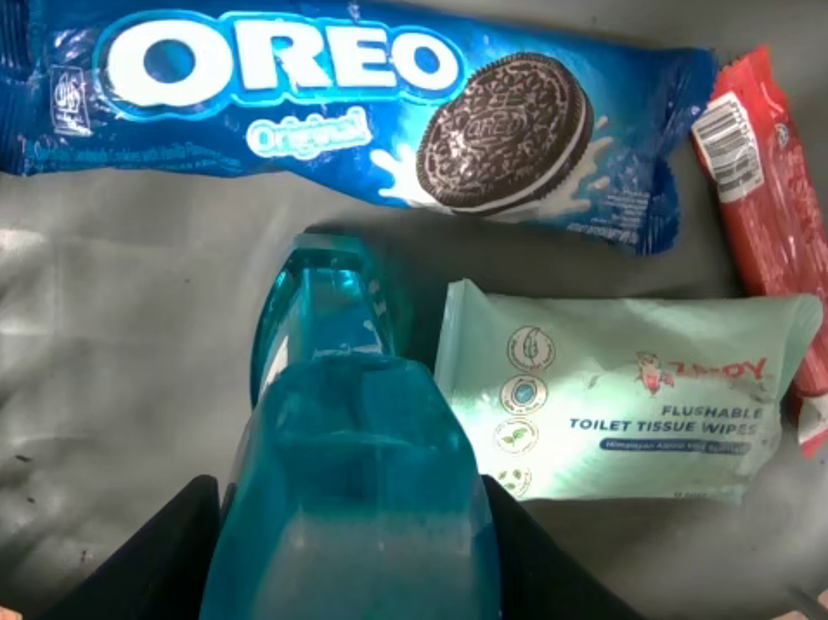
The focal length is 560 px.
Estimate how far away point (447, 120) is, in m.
0.148
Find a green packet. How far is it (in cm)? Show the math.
Location: (614, 393)
Opposite edges: (622, 496), (630, 299)
Span in pixels = sqrt((630 - 622)^2 + (496 - 299)^2) = 197 px
Real span ≈ 6.6 cm
Depth = focal length * real span / span in pixels = 560 * 6.6 / 197 = 18.8 cm
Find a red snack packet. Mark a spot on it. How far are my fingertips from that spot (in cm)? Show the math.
Where the fingertips would meet: at (328, 508), depth ≈ 9.5 cm
Red snack packet: at (743, 132), depth ≈ 17.5 cm
Ahead = object depth - fingertip depth = 17.5 - 9.5 = 8.0 cm
Right of the fingertips ≈ 12.9 cm
Down from the fingertips ≈ -8.9 cm
Straight-line distance = sqrt(ahead^2 + right^2 + down^2) = sqrt(8.0^2 + 12.9^2 + (-8.9)^2) = 17.6 cm
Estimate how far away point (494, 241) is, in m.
0.184
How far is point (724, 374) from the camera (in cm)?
17.7
